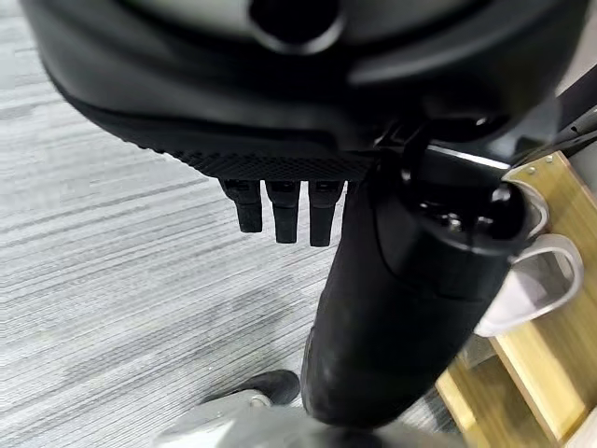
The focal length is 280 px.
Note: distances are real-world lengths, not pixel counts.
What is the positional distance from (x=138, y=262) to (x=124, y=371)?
0.629 ft

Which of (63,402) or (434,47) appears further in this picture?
(63,402)

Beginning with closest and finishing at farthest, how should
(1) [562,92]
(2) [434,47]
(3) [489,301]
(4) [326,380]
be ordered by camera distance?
(2) [434,47] → (3) [489,301] → (4) [326,380] → (1) [562,92]

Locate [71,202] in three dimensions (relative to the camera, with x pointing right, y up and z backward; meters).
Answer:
(-0.472, 0.065, -0.550)

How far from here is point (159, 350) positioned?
0.507m

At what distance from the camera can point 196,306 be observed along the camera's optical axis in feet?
1.788

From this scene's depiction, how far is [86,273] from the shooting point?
517mm

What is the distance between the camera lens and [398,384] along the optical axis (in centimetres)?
7.1

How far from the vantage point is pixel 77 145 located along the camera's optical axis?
590mm

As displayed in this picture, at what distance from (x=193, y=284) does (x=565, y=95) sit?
1.918 ft

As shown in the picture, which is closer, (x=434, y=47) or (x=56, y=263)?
(x=434, y=47)

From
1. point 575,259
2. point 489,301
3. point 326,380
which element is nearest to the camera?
point 489,301

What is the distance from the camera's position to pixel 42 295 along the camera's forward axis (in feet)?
1.600

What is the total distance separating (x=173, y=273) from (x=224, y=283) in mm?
98

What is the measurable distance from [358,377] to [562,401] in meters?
0.478

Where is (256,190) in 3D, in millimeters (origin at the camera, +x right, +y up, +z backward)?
(-28, 22, -140)

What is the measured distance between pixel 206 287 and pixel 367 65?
579mm

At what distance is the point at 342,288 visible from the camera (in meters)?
0.068

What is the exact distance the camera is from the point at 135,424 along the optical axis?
0.464 m

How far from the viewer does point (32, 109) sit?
23.23 inches

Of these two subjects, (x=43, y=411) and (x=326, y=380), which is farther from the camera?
(x=43, y=411)

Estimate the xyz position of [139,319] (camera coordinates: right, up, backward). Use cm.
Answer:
(-31.6, -15.4, -51.5)

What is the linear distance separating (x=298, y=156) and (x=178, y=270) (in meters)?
0.569
